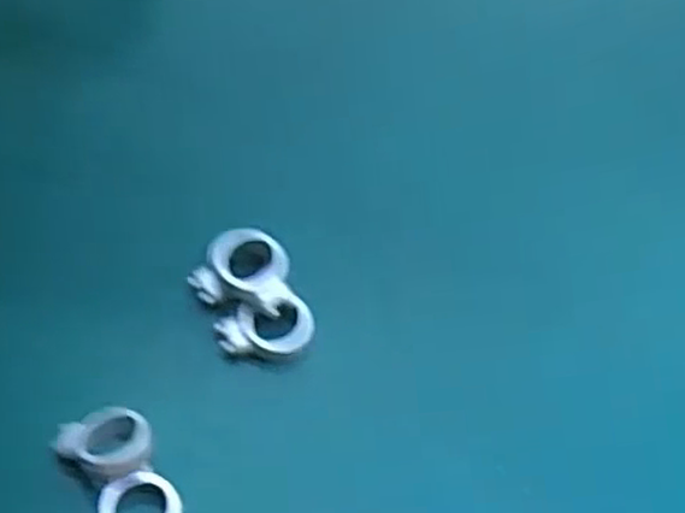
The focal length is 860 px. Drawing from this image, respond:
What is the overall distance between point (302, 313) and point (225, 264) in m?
0.034

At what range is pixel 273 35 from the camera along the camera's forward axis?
1.603ft

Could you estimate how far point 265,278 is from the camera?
1.051ft

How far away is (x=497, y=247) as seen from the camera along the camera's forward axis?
1.671 feet

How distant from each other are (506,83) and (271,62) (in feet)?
0.450

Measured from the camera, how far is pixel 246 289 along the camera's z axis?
1.037 feet

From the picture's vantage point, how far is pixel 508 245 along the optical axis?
1.668 feet

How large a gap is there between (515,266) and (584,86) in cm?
10.9

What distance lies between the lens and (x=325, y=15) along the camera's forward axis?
1.636 feet

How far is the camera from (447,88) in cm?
51.5

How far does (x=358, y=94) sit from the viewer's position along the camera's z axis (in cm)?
50.7

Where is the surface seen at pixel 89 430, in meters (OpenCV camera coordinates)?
(-0.088, 0.060, 0.288)

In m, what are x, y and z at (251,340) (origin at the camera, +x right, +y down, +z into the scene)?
(-0.034, 0.031, 0.317)

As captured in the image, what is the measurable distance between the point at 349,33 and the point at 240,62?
67 mm

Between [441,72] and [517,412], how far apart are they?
0.200 metres

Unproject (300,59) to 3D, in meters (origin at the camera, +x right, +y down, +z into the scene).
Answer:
(-0.025, -0.110, 0.494)

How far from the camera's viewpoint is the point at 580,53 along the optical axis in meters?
0.513

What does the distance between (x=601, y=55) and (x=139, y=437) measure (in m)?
0.356
